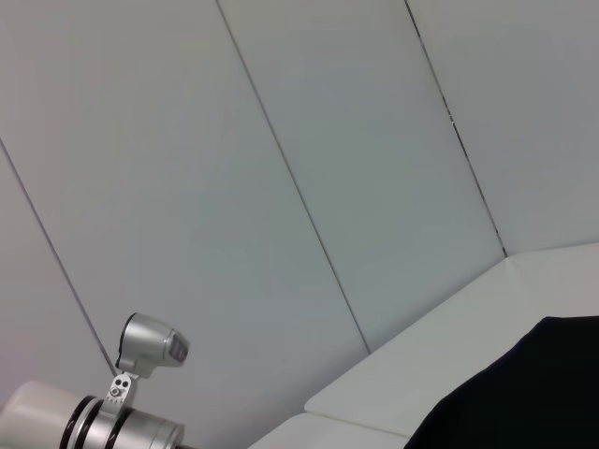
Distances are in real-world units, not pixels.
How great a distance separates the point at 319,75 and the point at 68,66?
1.353ft

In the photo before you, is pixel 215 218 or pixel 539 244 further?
pixel 539 244

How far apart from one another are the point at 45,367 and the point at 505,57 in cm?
88.9

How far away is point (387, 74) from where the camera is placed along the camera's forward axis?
42.40 inches

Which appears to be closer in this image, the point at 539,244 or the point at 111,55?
the point at 111,55

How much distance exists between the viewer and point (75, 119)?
81.2 centimetres

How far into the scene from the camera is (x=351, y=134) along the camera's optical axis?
3.379 feet

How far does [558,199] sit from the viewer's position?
104.7 centimetres

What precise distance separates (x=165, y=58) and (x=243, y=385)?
52.5 centimetres

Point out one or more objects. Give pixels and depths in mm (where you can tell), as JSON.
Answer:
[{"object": "grey panelled wall", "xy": [284, 139], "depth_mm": 966}, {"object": "black shirt", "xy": [524, 392]}]

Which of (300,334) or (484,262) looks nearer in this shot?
(300,334)

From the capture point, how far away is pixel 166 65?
87.8 centimetres

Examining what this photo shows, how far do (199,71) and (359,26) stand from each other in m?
0.331

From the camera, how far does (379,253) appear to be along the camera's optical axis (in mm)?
1041

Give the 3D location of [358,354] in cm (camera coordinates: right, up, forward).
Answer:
(9.5, -22.6, 100.4)

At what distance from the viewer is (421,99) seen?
1111 mm

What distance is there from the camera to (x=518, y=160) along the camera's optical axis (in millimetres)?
1073

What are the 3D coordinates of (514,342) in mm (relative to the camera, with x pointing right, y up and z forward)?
(290, -162, 792)
